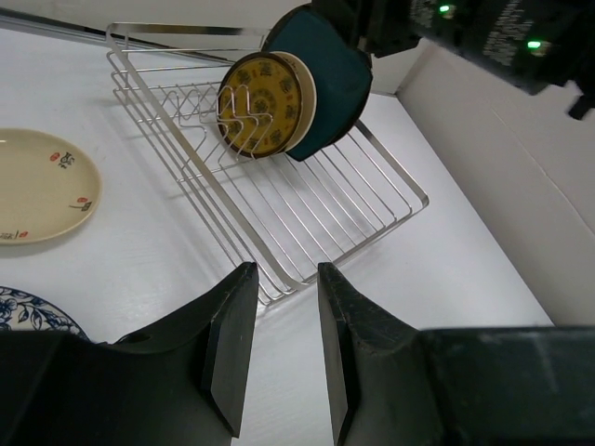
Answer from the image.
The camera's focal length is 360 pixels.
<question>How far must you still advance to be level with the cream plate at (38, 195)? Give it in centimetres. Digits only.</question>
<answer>19.1</answer>
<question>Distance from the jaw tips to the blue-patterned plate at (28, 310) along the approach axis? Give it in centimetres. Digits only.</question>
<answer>6.2</answer>
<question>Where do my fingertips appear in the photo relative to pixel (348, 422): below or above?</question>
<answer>above</answer>
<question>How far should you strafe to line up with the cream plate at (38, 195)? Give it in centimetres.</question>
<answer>27.6 left</answer>
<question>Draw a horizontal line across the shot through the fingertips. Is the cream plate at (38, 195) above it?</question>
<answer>yes</answer>
